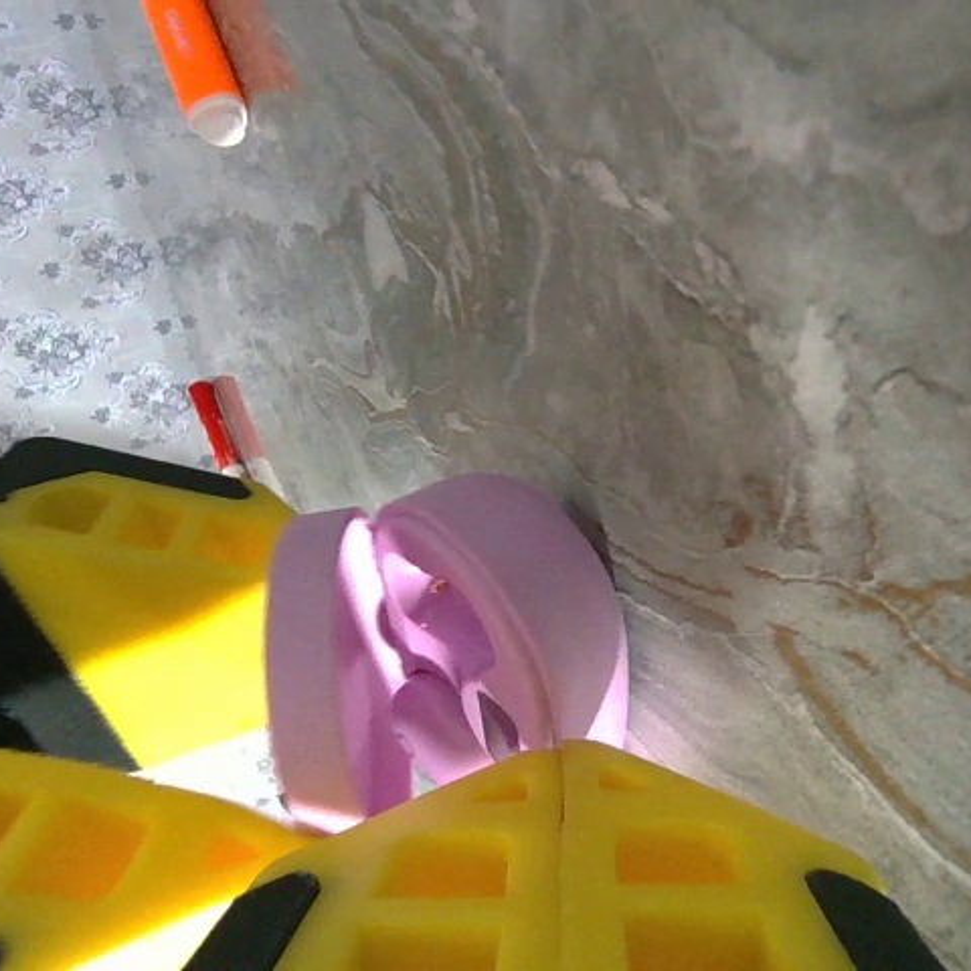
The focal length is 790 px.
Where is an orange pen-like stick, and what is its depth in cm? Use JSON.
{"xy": [193, 51], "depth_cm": 20.0}
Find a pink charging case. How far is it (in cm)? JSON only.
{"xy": [450, 638], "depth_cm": 10.0}
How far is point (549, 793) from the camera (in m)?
0.077
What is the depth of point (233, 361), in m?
0.394
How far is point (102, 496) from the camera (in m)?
0.127
